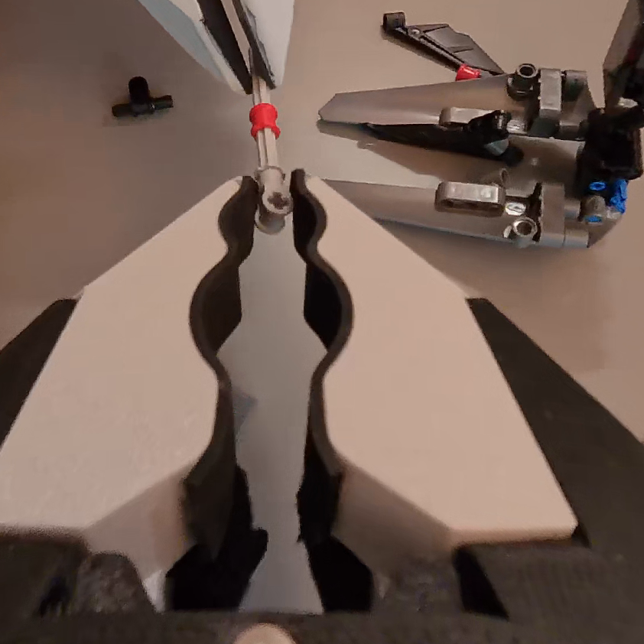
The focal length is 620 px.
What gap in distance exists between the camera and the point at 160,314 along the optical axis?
90 mm

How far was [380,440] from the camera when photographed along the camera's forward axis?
0.250 ft

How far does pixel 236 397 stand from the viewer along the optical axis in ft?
0.675

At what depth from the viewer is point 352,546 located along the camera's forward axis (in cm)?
8.0

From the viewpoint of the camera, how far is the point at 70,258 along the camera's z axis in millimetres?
215

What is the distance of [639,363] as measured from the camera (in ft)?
0.722

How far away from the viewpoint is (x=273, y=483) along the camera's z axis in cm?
20.0

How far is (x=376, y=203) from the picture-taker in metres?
0.223

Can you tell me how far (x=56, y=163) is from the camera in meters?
0.226
